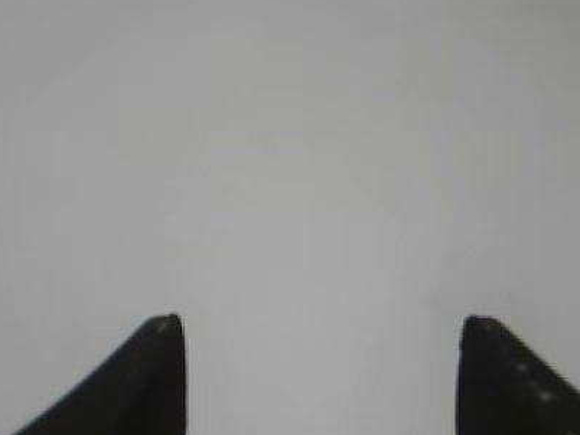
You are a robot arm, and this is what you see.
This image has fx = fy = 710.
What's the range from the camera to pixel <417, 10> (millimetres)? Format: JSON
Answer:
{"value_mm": 408}
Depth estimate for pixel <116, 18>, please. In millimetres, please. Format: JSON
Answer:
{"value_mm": 425}
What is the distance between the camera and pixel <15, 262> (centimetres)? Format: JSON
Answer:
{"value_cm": 36.5}
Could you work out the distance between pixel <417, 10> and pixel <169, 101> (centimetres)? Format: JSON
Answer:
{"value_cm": 15.3}
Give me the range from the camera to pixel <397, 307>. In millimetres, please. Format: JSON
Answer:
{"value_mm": 336}
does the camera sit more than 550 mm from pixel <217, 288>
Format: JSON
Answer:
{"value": false}
